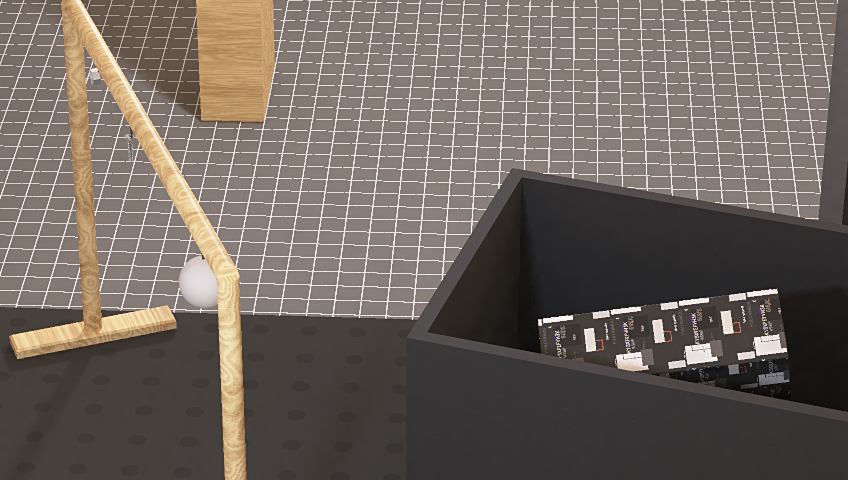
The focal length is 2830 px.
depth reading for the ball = 2.2m.
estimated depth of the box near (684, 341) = 2.4m.
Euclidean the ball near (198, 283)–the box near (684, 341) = 0.4m.
